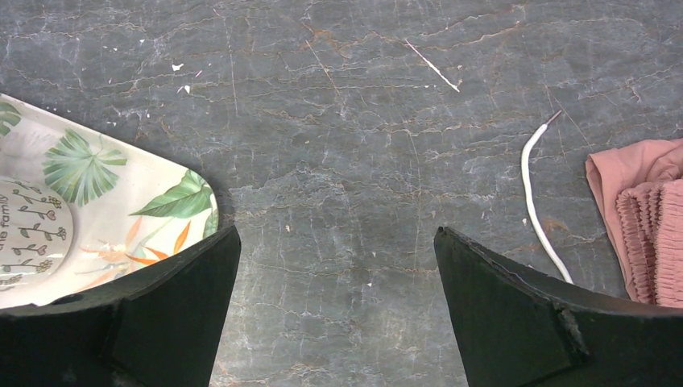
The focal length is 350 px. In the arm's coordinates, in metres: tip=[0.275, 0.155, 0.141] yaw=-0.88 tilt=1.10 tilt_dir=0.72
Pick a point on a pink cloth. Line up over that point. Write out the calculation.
Pink cloth: at (634, 172)
Spot straight below the gripper: (347, 251)
Error right in the picture ≈ 0.221 m
Error up in the picture ≈ 0.057 m
Picture right, in the arm's axes = (cos(yaw), sin(yaw)) = (cos(-0.88), sin(-0.88)) = (0.637, -0.771)
Picture up, in the arm's axes = (-sin(yaw), cos(yaw)) = (0.771, 0.637)
Move = error right * picture right + error up * picture up = 0.221 * (0.637, -0.771) + 0.057 * (0.771, 0.637) = (0.185, -0.134) m
Goal = tip + move = (0.275, 0.155) + (0.185, -0.134) = (0.460, 0.021) m
Distance to move = sqrt(0.185^2 + (-0.134)^2) = 0.228 m
Lined up already (within 0.02 m)? 0.228 >= 0.02, so no
